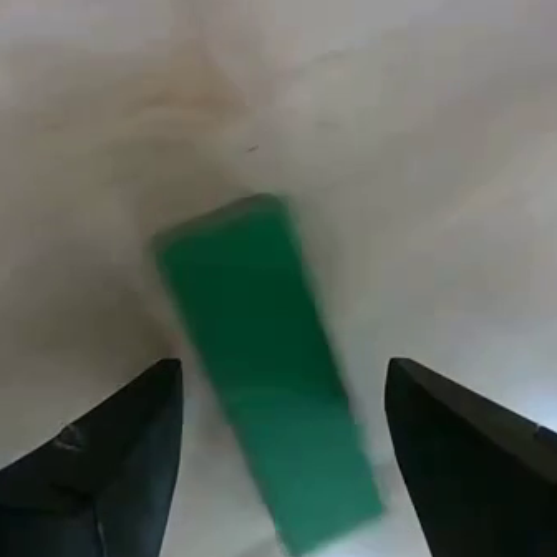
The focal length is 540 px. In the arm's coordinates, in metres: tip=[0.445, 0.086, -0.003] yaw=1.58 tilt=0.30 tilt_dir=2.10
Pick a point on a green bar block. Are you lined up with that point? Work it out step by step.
Green bar block: pixel (266, 367)
Where the gripper would land: (298, 387)
Gap right in the picture ~ -0.007 m
Gap up in the picture ~ 0.005 m
Picture right, in the arm's axes = (cos(yaw), sin(yaw)) = (cos(1.58), sin(1.58)) = (-0.009, 1.000)
Picture up, in the arm's axes = (-sin(yaw), cos(yaw)) = (-1.000, -0.009)
Move = gap right * picture right + gap up * picture up = -0.007 * (-0.009, 1.000) + 0.005 * (-1.000, -0.009) = (-0.005, -0.007) m
Target = tip + move = (0.445, 0.086) + (-0.005, -0.007) = (0.440, 0.079) m
Length of the move = sqrt((-0.005)**2 + (-0.007)**2) = 0.009 m
Lined up (within 0.02 m)? 0.009 < 0.02, so yes
